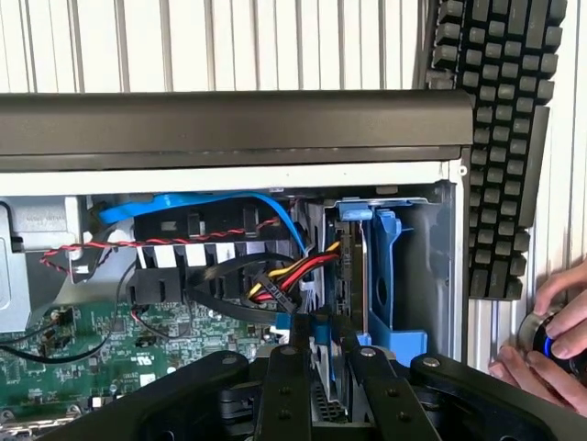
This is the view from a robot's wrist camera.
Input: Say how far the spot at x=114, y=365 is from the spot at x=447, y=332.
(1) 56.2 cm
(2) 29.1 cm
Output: 2
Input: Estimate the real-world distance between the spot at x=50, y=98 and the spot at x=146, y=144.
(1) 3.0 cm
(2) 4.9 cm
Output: 2
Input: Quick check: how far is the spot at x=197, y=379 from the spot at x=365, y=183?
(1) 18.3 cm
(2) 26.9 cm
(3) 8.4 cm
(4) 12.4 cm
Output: 4
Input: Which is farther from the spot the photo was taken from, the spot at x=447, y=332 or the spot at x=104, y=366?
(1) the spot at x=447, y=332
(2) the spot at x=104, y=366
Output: 2
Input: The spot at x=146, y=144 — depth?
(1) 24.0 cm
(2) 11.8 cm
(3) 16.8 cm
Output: 3
